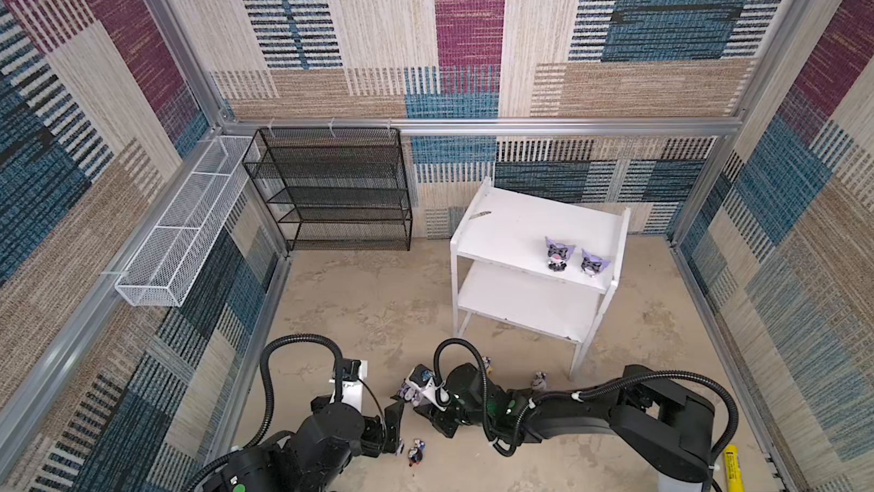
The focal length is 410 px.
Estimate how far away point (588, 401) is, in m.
0.552
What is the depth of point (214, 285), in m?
0.933
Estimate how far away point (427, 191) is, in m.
1.144
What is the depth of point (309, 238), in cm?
124.6
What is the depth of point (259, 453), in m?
0.486
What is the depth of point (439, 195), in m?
1.150
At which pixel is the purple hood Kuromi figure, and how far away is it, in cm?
(591, 265), 68.0 cm
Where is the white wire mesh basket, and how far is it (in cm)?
(203, 206), 82.3 cm
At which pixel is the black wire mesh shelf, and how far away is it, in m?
(328, 195), 1.140 m
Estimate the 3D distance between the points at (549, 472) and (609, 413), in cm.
38.6
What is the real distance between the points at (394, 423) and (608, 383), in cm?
31.4
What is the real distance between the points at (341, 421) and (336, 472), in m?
0.091
